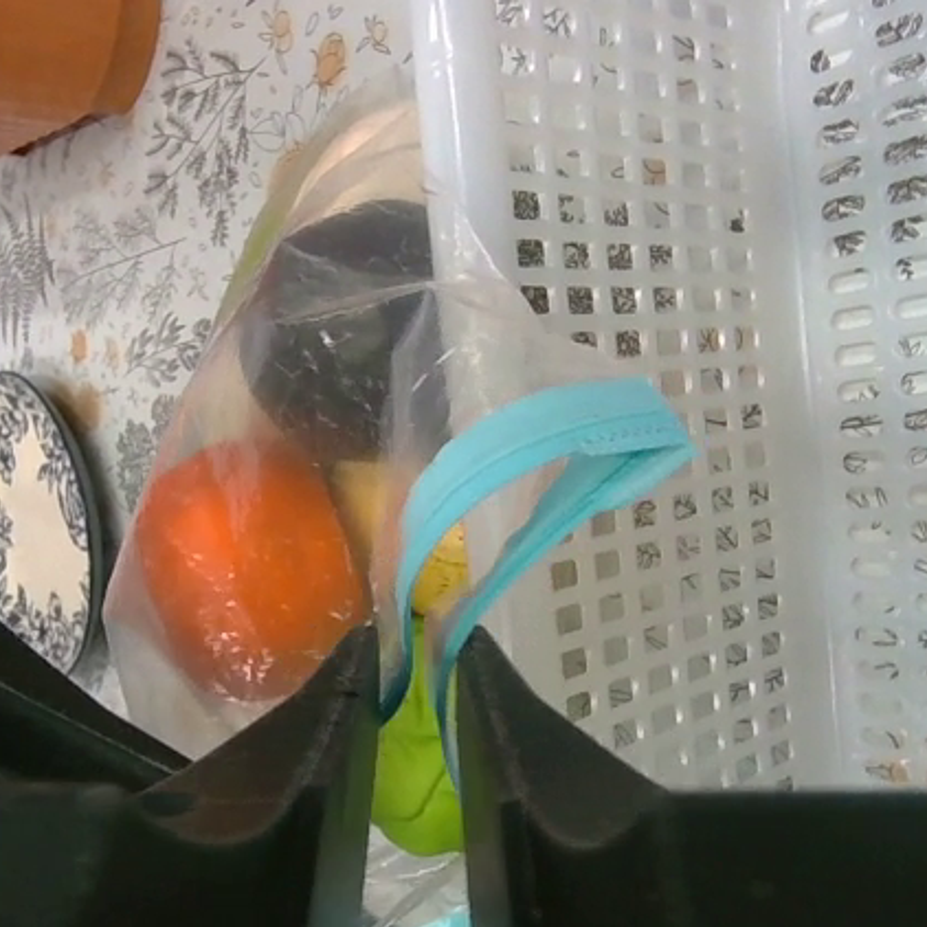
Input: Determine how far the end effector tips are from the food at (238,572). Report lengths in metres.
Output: 0.099 metres
